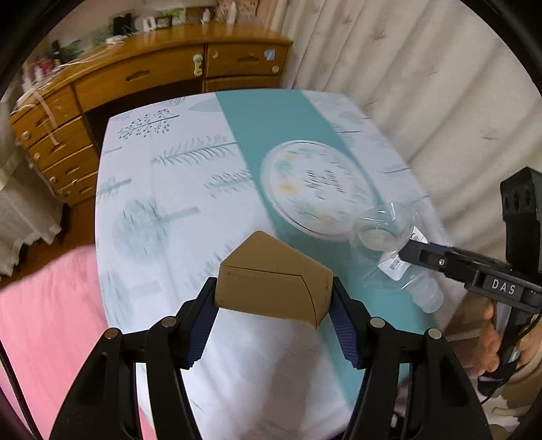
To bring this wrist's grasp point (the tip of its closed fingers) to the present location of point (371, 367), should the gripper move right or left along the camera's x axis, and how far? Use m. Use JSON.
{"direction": "right", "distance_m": 0.033}

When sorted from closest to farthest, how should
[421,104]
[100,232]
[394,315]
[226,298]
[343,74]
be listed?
[226,298] < [100,232] < [394,315] < [421,104] < [343,74]

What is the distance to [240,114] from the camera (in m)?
0.37

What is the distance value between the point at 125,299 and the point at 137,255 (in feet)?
0.19

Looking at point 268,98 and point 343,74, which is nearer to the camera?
point 268,98

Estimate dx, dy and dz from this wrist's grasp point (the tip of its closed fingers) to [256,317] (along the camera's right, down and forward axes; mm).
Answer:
(-15, 67, 95)

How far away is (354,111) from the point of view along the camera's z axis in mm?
491

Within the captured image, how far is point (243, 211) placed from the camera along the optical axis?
11.01 inches

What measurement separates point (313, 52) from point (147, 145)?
0.67 m

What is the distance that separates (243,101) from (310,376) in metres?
0.51

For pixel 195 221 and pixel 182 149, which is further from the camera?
pixel 182 149

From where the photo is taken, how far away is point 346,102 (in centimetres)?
50.8

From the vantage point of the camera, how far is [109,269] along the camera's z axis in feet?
0.67

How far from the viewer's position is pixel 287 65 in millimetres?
687

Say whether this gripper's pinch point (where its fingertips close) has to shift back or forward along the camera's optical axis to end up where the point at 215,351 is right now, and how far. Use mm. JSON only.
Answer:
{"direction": "forward", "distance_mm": 68}

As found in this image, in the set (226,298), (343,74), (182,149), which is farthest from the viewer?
(343,74)

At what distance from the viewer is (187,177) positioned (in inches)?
11.16

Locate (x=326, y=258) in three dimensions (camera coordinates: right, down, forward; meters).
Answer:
(0.077, 0.041, 0.277)

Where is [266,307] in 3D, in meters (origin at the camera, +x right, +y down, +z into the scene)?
(-0.002, 0.039, 0.099)

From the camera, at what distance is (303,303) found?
0.327ft

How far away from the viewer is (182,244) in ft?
0.80

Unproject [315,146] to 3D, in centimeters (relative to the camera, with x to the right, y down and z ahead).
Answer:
(8.6, -15.9, 37.3)

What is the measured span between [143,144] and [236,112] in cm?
19.1

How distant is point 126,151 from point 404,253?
1.350 feet

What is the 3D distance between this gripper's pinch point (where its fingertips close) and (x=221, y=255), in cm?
13.2

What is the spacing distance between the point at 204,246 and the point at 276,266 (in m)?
0.17

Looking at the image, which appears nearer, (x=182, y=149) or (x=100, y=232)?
(x=100, y=232)
